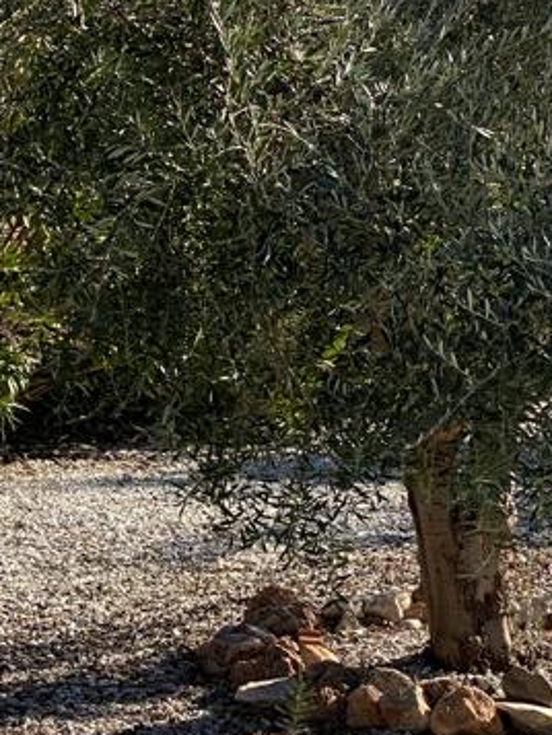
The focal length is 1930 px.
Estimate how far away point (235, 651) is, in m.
6.742
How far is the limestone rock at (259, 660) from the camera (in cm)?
659.4
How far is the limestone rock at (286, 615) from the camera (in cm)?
713.3
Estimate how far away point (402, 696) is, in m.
6.092
